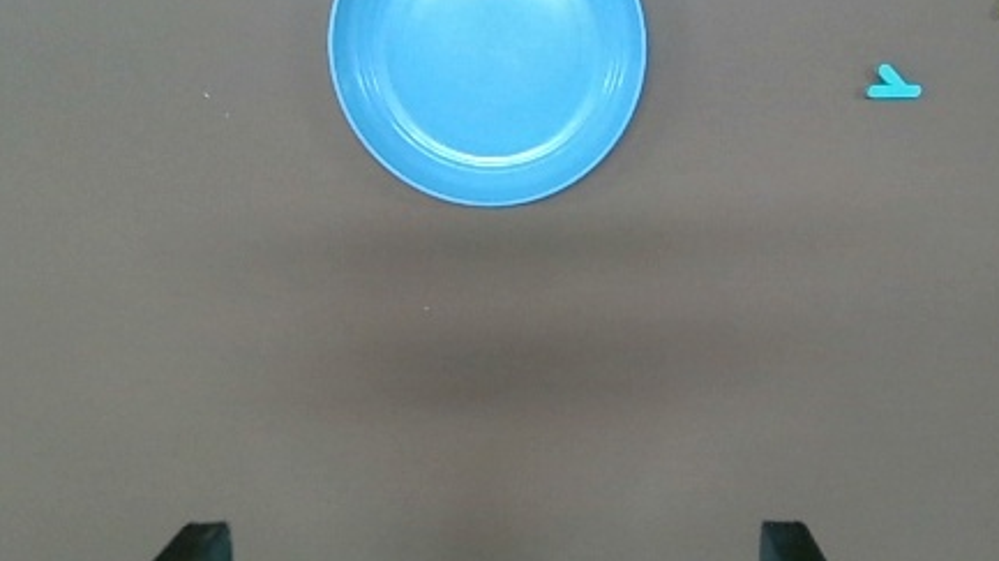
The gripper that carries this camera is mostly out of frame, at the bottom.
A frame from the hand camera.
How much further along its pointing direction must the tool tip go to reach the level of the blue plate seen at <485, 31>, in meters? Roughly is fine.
About 0.42 m.
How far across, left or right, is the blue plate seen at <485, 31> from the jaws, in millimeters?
35 mm left.
